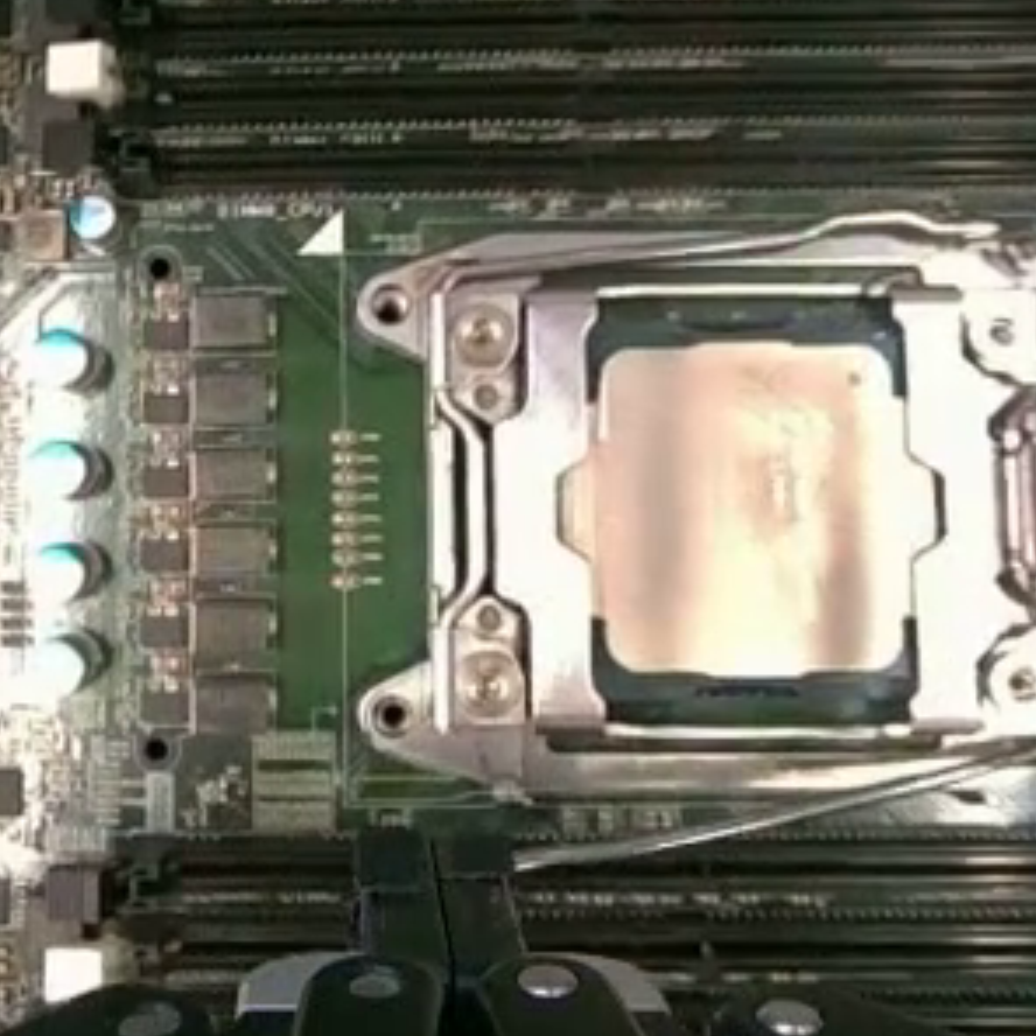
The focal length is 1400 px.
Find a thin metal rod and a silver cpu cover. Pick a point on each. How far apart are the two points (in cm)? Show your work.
Thin metal rod: pixel (554, 855), depth ~ 18.2 cm
Silver cpu cover: pixel (736, 460), depth ~ 18.2 cm
Offset in the image plane ~ 5.7 cm
Depth offset = 18.2 - 18.2 = 0.0 cm
Distance = sqrt(offset in the image plane**2 + depth offset**2) = sqrt(5.7**2 + 0.0**2) = 5.7 cm
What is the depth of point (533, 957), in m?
0.120
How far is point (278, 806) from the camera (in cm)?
18.7
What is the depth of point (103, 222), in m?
0.188
